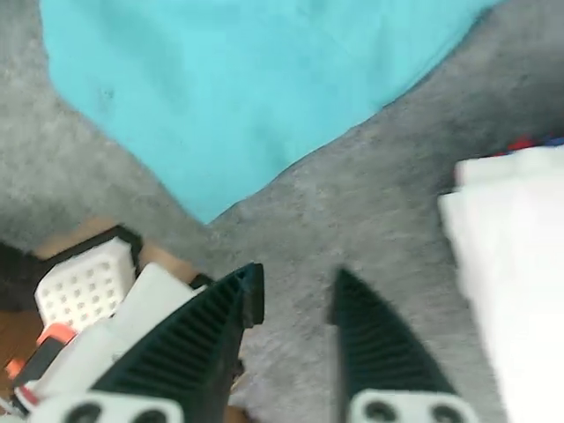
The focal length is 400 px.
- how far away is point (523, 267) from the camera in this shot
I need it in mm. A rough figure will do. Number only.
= 145
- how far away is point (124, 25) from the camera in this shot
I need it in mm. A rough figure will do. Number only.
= 167
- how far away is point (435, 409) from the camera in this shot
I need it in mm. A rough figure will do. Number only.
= 74
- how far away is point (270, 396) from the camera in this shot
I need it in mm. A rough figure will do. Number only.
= 275
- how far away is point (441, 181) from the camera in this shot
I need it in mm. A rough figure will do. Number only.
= 190
